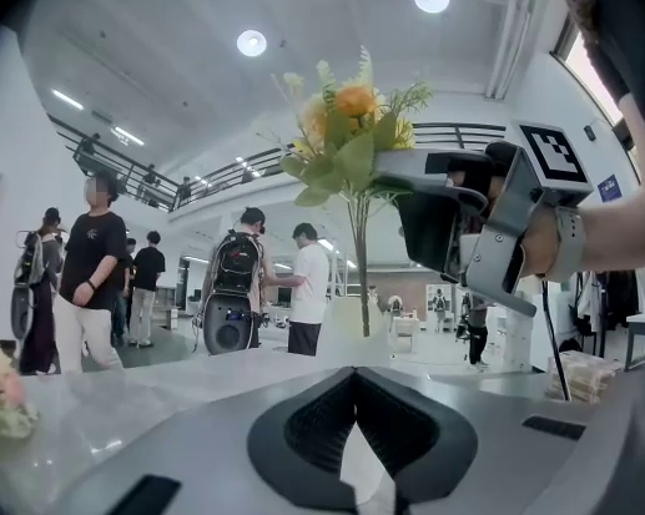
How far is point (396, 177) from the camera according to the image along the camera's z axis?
13.3cm

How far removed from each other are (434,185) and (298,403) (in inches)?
6.03

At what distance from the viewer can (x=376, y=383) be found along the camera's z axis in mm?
74

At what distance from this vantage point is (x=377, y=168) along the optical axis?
0.139m

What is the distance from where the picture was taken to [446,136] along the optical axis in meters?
2.342

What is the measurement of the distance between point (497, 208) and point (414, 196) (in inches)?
2.68

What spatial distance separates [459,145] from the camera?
2.181m

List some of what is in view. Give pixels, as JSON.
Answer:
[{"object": "vase", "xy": [343, 329]}]

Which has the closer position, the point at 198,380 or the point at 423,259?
the point at 423,259

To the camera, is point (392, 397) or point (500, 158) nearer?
point (392, 397)

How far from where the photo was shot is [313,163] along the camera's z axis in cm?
15.7

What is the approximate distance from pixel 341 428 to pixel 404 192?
166 millimetres

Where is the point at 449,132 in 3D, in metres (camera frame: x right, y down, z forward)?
(1.902, -2.037, 2.295)

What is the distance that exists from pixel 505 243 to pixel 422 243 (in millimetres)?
77

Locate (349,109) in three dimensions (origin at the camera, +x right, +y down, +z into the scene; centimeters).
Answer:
(2.0, -13.2, 14.4)

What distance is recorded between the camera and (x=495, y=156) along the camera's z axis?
3.51 inches

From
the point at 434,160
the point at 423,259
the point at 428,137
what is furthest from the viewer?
the point at 428,137

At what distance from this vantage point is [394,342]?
156.82 inches
